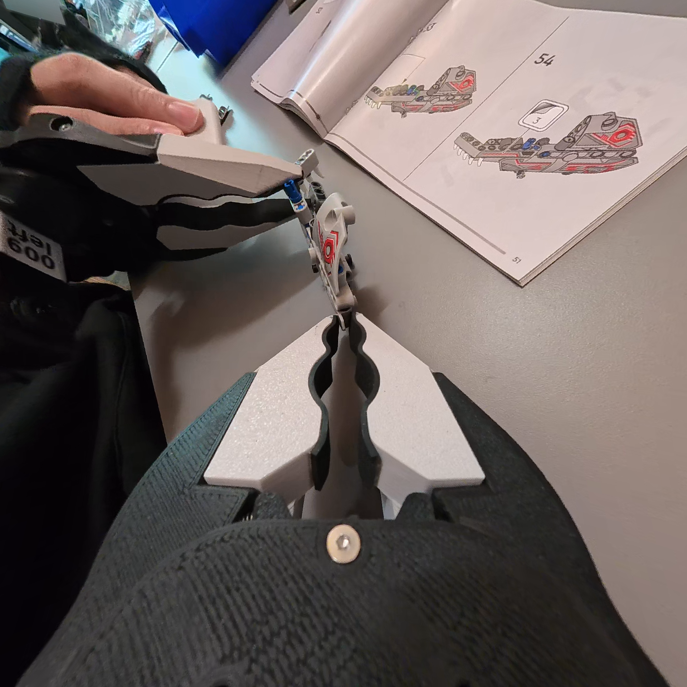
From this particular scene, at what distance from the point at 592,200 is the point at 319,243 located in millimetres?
119

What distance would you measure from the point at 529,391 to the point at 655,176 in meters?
0.099

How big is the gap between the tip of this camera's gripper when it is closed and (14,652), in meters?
0.256

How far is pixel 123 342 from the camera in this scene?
26.2 centimetres

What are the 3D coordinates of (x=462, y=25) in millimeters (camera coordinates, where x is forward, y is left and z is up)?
(187, -77, 206)

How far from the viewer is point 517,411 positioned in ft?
0.376

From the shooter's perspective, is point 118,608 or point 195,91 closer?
point 118,608

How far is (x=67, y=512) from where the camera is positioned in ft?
0.622

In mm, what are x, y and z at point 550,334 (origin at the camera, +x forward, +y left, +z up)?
(117, -84, 4)

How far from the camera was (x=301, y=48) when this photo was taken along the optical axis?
291 mm

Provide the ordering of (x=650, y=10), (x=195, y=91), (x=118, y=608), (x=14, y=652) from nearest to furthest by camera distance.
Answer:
(x=118, y=608)
(x=650, y=10)
(x=14, y=652)
(x=195, y=91)

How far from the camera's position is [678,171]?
0.366 ft

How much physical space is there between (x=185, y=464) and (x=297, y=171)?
141mm

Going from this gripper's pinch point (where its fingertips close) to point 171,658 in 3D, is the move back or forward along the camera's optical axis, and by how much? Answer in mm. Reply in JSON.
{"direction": "back", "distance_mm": 114}

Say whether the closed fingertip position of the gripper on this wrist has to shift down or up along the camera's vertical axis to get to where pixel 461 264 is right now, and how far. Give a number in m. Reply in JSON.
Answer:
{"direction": "up", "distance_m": 0.025}

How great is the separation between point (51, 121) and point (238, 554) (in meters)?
0.182

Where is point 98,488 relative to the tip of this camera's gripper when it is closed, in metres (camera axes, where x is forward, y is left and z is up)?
(0.052, 0.174, -0.117)

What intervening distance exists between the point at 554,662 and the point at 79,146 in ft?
0.681

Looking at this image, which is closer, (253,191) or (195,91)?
(253,191)

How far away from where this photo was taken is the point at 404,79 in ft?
0.652

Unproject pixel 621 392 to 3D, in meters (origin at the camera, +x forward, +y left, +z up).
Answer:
(0.101, -0.097, -0.017)

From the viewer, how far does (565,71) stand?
14.6 cm

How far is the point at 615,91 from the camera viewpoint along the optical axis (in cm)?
13.1

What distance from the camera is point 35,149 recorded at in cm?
12.5

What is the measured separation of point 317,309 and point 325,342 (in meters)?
0.073

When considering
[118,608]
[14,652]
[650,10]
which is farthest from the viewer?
[14,652]

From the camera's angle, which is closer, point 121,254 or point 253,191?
point 253,191
